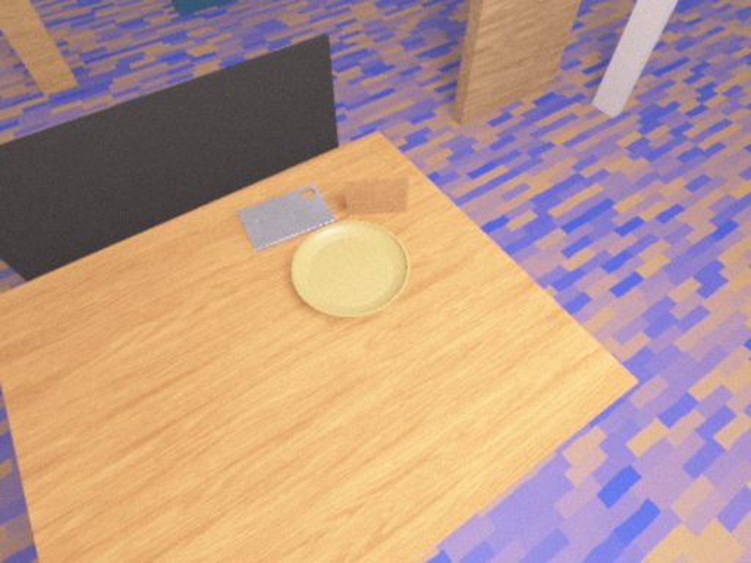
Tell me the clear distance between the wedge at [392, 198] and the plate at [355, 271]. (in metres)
0.039
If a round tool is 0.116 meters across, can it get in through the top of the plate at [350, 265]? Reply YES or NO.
YES
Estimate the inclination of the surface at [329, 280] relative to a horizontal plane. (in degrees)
0
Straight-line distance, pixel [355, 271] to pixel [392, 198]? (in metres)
0.203
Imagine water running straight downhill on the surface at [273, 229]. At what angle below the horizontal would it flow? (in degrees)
0
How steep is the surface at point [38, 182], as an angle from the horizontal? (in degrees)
90
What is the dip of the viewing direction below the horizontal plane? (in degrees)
56
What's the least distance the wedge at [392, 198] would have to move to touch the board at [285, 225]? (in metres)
0.033
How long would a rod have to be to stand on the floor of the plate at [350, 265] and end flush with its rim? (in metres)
0.019
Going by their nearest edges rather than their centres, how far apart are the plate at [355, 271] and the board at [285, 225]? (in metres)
0.023
